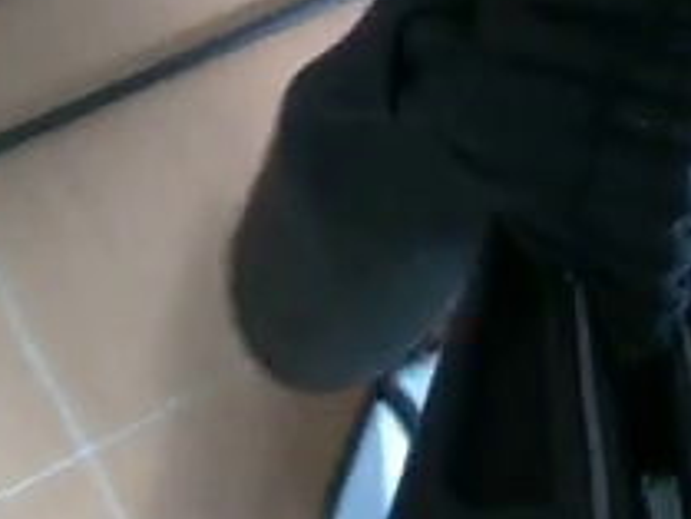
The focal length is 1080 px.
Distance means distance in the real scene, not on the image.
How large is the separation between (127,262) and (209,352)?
0.434 ft

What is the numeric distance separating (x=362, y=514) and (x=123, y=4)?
0.622 metres

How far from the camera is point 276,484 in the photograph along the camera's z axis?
1.243 meters

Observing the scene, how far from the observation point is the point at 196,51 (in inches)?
48.46

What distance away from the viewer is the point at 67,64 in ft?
4.045

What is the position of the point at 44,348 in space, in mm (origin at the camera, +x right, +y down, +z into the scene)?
(-316, 94, 1233)

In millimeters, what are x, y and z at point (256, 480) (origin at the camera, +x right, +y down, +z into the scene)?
(-94, 245, 1242)

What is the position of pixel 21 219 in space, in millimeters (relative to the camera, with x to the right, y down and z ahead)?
(-341, -45, 1233)

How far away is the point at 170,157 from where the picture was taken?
1239mm

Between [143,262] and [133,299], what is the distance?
41 mm

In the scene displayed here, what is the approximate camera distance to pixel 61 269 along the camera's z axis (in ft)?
4.052

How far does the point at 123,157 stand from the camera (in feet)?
4.060

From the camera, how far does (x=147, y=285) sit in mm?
1238

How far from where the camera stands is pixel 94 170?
4.058ft

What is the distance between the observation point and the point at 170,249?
1239 mm
